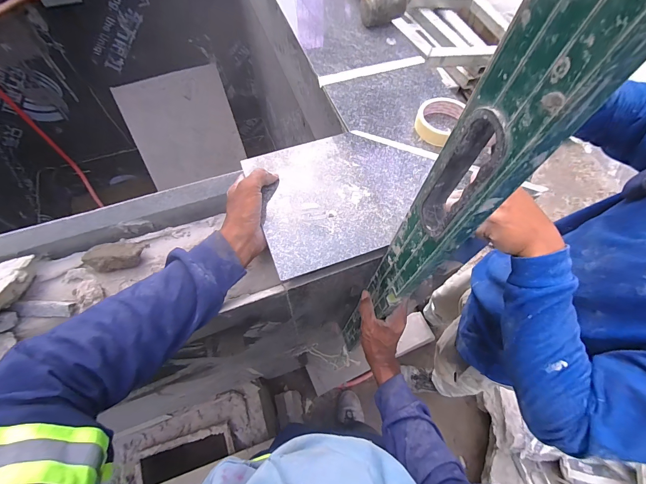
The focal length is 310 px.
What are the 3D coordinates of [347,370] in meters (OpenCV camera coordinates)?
(0.109, 0.573, 1.349)

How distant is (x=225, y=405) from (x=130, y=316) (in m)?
0.887

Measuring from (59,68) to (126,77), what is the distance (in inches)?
8.44

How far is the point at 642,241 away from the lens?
0.381 meters

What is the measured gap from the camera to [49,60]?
1130mm

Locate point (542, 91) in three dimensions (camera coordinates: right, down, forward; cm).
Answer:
(10.8, -7.4, 15.2)

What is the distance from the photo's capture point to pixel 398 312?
48.6cm

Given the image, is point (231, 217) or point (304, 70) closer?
point (231, 217)

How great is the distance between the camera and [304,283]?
0.401 meters

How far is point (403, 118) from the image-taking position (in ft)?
1.729

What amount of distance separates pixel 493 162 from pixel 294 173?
29.4 cm

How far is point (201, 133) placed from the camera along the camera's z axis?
1.477m

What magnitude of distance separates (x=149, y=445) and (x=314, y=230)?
1031mm

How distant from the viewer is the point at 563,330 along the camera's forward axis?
35.5 cm

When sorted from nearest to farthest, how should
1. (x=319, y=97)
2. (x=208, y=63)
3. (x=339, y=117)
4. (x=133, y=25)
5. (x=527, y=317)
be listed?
1. (x=527, y=317)
2. (x=339, y=117)
3. (x=319, y=97)
4. (x=133, y=25)
5. (x=208, y=63)

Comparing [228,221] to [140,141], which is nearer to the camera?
[228,221]

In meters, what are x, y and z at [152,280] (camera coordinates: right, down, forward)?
(-0.188, 0.043, 0.336)

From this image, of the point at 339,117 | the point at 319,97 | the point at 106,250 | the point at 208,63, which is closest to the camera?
the point at 106,250

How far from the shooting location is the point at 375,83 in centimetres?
57.1

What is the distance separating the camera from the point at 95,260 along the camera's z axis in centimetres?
42.0

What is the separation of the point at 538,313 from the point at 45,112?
1732 millimetres

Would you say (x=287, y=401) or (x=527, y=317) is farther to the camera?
(x=287, y=401)

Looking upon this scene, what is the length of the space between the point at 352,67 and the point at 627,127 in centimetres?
47.5
